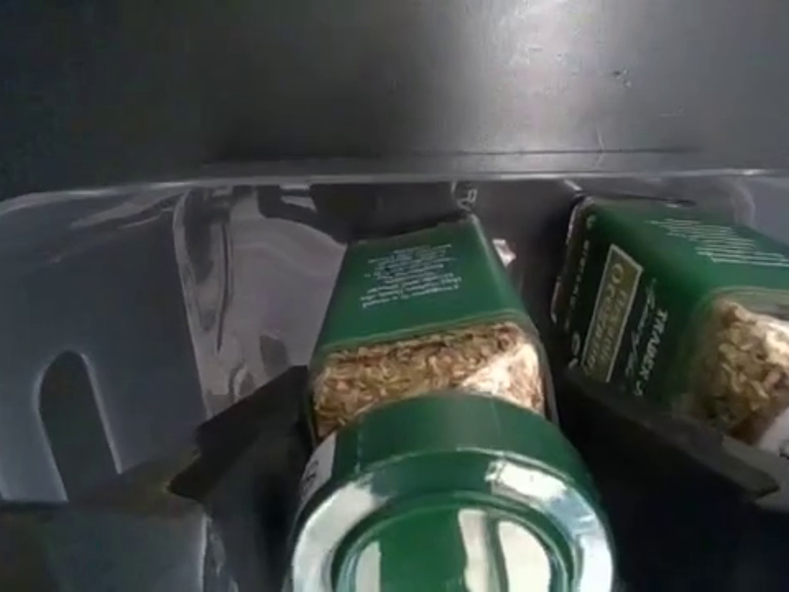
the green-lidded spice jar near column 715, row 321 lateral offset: right: 4.4 centimeters
